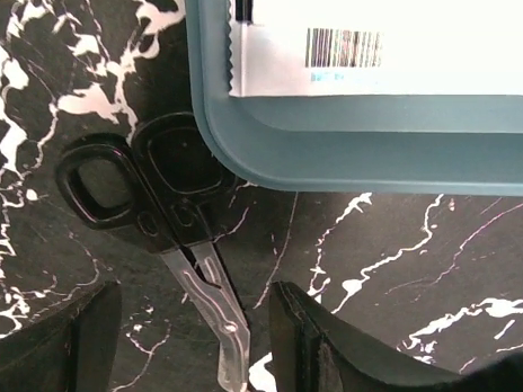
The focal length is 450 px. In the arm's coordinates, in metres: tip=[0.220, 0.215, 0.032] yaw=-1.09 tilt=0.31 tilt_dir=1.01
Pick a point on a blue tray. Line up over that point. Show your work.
Blue tray: pixel (473, 144)
Spot straight below the gripper: (203, 254)
Error right in the image ~ 0.076 m
Error up in the image ~ 0.053 m
Image right, in the arm's axes = (cos(yaw), sin(yaw)) = (cos(-1.09), sin(-1.09)) = (0.462, -0.887)
Image up, in the arm's axes = (-sin(yaw), cos(yaw)) = (0.887, 0.462)
Move = error right * image right + error up * image up = 0.076 * (0.462, -0.887) + 0.053 * (0.887, 0.462) = (0.082, -0.043) m
New position = tip + move = (0.220, 0.215) + (0.082, -0.043) = (0.302, 0.172) m
Distance to move = sqrt(0.082**2 + (-0.043)**2) = 0.093 m
Lined up before moving (within 0.02 m)? 0.093 >= 0.02, so no
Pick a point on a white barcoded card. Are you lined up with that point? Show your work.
White barcoded card: pixel (334, 28)
Spot straight below the gripper: (203, 254)
Error right in the image ~ 0.035 m
Error up in the image ~ 0.080 m
Image right, in the arm's axes = (cos(yaw), sin(yaw)) = (cos(-1.09), sin(-1.09)) = (0.462, -0.887)
Image up, in the arm's axes = (-sin(yaw), cos(yaw)) = (0.887, 0.462)
Move = error right * image right + error up * image up = 0.035 * (0.462, -0.887) + 0.080 * (0.887, 0.462) = (0.087, 0.006) m
New position = tip + move = (0.220, 0.215) + (0.087, 0.006) = (0.307, 0.221) m
Distance to move = sqrt(0.087**2 + 0.006**2) = 0.087 m
Lined up (within 0.02 m)? 0.087 >= 0.02, so no
